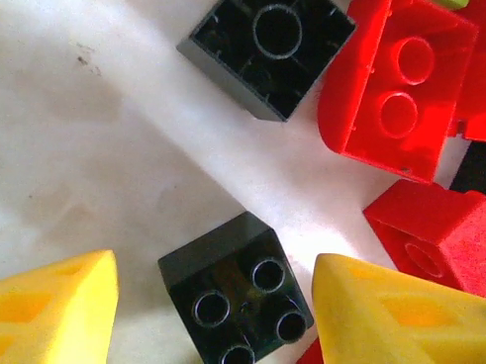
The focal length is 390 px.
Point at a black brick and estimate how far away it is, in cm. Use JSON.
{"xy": [234, 290], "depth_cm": 9.9}
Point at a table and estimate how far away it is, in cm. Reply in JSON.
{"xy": [22, 87], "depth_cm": 10.1}
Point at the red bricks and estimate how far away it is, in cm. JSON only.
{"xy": [397, 82], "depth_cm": 10.6}
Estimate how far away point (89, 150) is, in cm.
10.7
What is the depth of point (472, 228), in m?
0.104
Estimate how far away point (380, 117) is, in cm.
10.4
